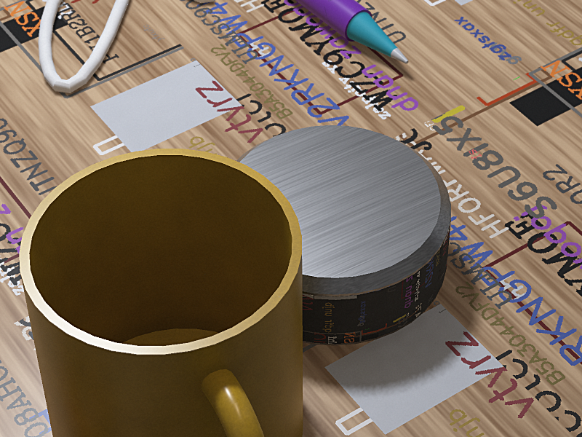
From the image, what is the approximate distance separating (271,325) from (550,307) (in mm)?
150

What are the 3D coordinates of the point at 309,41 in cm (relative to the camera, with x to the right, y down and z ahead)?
(0.8, -7.7, 66.9)

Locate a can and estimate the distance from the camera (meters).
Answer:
[360, 228], 0.542 meters

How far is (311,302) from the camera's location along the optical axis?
20.85 inches

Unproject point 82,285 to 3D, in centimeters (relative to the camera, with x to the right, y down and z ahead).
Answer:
(-6.9, 2.2, 51.3)

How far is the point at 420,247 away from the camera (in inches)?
21.07

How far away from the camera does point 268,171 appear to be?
56.2 centimetres

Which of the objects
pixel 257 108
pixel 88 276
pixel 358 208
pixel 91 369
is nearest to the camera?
pixel 91 369

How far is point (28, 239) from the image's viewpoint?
0.465m

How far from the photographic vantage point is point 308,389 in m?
0.537

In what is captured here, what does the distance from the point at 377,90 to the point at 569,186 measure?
0.093 meters

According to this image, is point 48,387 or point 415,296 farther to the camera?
point 415,296

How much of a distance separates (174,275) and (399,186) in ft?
0.290

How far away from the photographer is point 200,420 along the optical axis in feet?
1.503

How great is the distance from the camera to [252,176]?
483 millimetres

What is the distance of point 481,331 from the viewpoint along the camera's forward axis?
55.4cm

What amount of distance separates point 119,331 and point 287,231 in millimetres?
97

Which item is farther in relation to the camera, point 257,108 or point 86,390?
point 257,108
